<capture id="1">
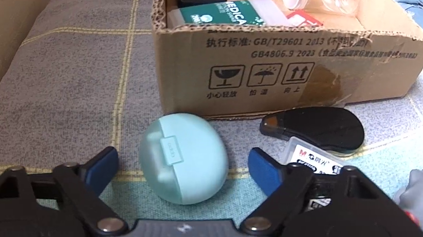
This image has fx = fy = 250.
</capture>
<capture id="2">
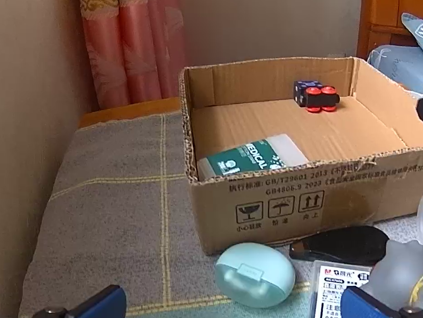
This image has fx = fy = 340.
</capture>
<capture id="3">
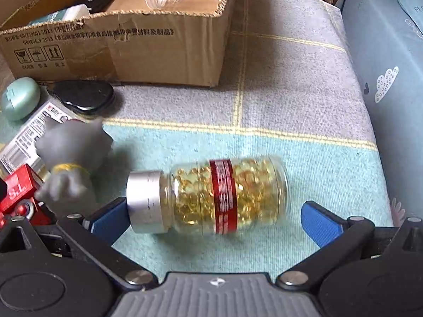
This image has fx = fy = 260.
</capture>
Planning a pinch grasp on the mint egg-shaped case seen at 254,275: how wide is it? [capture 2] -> It's about 5.9 centimetres across.
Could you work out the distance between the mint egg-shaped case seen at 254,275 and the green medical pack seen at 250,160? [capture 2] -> 9.3 centimetres or so.
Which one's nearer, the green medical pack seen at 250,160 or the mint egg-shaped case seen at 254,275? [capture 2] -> The mint egg-shaped case, I think.
